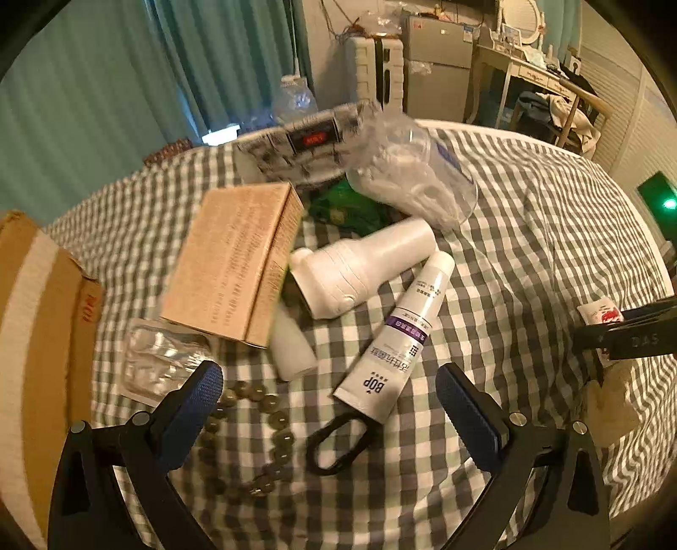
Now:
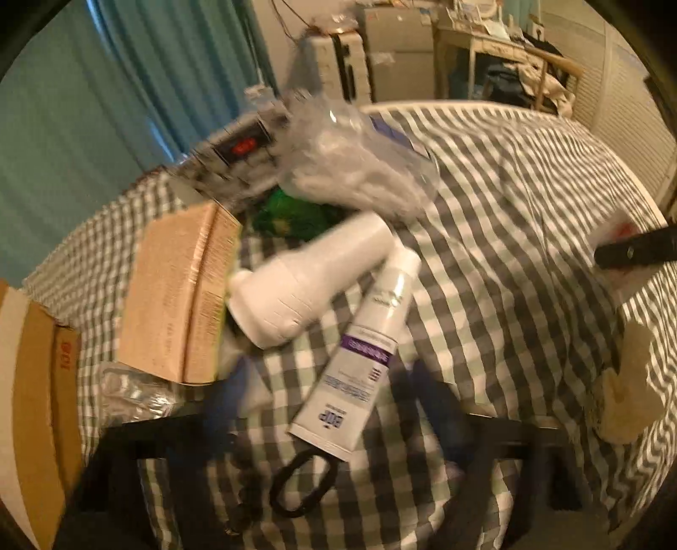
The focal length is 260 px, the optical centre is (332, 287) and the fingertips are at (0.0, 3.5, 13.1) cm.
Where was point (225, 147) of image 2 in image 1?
[297, 135]
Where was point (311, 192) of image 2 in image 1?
[375, 192]
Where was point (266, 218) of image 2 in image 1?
[326, 206]
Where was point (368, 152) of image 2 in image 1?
[431, 169]
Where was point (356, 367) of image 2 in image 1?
[399, 342]
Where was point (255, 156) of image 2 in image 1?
[321, 149]
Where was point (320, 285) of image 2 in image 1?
[374, 272]
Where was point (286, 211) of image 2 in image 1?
[345, 204]
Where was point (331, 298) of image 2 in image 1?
[379, 285]
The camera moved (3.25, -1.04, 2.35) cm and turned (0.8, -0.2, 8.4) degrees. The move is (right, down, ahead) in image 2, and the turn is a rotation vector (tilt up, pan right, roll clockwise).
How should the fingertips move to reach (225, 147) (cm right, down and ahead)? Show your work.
In image 1: (297, 135)
Lens distortion: too large to triangulate
Depth ≈ 15.2 cm
Right of the camera ≈ -7.5 cm
Down from the camera ≈ -9.9 cm
From the fingertips = (right, down, depth) - fingertips = (-7.5, -9.9, 15.2) - (0.0, 3.5, 13.1) = (-7.5, -13.4, 2.1) cm
Is that point where the fingertips would close? no
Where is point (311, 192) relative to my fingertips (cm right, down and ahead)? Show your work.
In image 1: (375, 192)
Lens distortion: small
Without the rotation = (375, 192) rotated by (-0.8, 0.2, -8.4) degrees = (362, 191)
Disparity in x = 362 - 311 = 51 px
Pixels from centre = 362 - 332 = 30 px
Depth = (focal length · move right - pixels from centre · move ahead) / disparity = (260 · 3.25 - 30 · 2.35) / 51 = (845 - 70.5) / 51 = 774.5 / 51 = 15.2 cm
Right of the camera ≈ -1.3 cm
Down from the camera ≈ -5.8 cm
From the fingertips = (right, down, depth) - fingertips = (-1.3, -5.8, 15.2) - (0.0, 3.5, 13.1) = (-1.3, -9.3, 2.1) cm
Is that point where the fingertips would close? no
